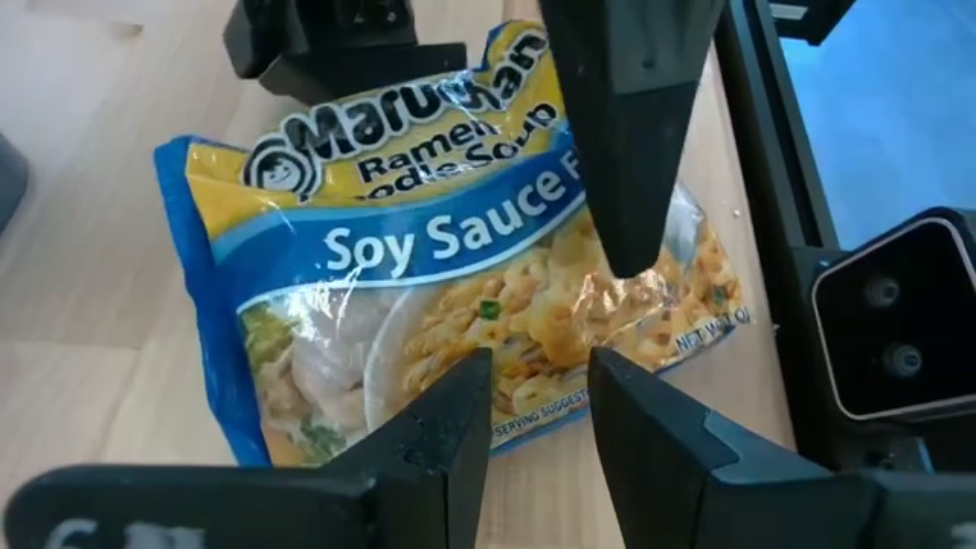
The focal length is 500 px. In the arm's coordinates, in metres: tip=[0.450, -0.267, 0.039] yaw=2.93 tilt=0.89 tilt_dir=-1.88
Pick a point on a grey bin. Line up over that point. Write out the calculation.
Grey bin: pixel (11, 160)
Spot straight below the gripper: (526, 386)
Gap right in the picture ≈ -0.159 m
Gap up in the picture ≈ 0.071 m
Picture right, in the arm's axes = (cos(yaw), sin(yaw)) = (cos(2.93), sin(2.93)) = (-0.978, 0.210)
Picture up, in the arm's axes = (-sin(yaw), cos(yaw)) = (-0.210, -0.978)
Move = gap right * picture right + gap up * picture up = -0.159 * (-0.978, 0.210) + 0.071 * (-0.210, -0.978) = (0.141, -0.103) m
New position = tip + move = (0.450, -0.267) + (0.141, -0.103) = (0.591, -0.370) m
Length of the move = sqrt(0.141^2 + (-0.103)^2) = 0.175 m
Already lined up (within 0.02 m)? 0.175 >= 0.02, so no
